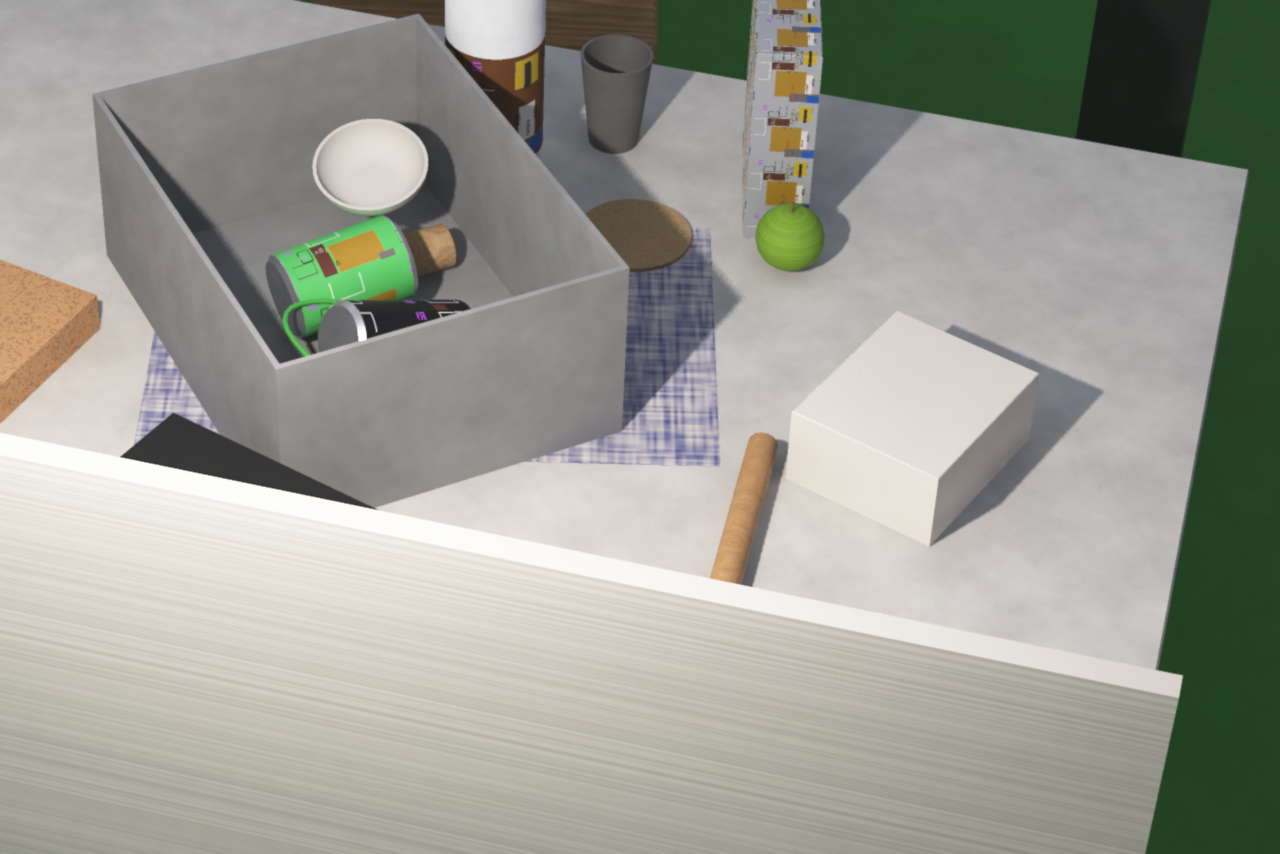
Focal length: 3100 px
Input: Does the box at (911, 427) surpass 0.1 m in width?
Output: Yep
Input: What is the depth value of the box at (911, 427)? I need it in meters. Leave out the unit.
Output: 2.46
